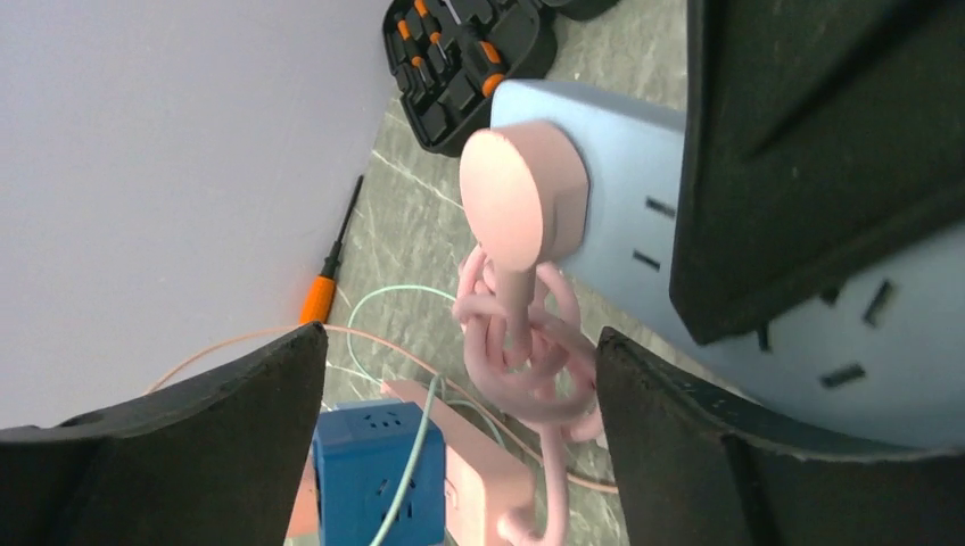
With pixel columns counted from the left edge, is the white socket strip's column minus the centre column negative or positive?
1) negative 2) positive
2)
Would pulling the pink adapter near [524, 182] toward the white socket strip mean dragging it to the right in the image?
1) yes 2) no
1)
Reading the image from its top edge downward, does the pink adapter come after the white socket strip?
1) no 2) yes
1)
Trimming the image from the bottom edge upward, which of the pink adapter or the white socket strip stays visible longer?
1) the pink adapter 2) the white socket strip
1)
